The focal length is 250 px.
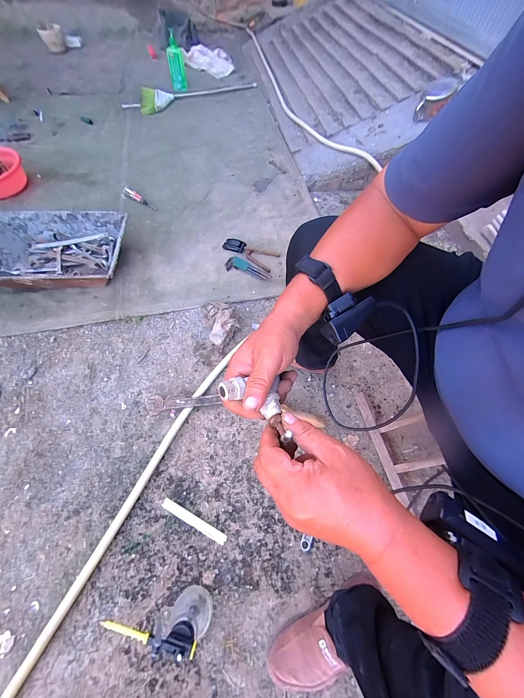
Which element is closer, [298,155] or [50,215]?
[50,215]

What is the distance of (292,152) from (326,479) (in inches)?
60.03

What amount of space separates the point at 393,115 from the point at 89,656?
202.1cm

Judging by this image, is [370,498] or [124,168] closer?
[370,498]

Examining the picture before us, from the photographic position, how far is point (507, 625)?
16.4 centimetres

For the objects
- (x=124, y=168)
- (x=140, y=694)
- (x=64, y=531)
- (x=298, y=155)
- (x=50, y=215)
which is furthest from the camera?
(x=298, y=155)

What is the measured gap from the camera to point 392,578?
0.631ft

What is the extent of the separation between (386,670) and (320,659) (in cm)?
23.3

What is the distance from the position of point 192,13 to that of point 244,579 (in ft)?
9.896

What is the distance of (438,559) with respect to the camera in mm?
186

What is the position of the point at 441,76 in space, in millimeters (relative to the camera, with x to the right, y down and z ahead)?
(782, -1184, 1101)

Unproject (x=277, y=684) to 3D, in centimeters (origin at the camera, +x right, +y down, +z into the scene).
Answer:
(3.0, 63.6, 48.0)

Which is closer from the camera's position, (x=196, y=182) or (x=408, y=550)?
(x=408, y=550)

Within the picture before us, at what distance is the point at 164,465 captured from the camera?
65.1 cm

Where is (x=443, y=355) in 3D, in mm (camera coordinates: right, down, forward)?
(226, 8, 316)

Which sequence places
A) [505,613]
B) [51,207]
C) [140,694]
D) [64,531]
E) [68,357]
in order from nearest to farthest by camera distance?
[505,613] → [140,694] → [64,531] → [68,357] → [51,207]

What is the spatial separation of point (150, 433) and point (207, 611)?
402 millimetres

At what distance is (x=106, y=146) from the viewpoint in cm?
116.3

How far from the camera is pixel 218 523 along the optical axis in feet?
1.982

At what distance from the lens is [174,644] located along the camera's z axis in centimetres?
41.2

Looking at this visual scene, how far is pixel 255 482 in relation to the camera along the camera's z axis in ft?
2.138

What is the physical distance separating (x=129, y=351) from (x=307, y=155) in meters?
1.235

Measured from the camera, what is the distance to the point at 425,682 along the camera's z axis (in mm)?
266
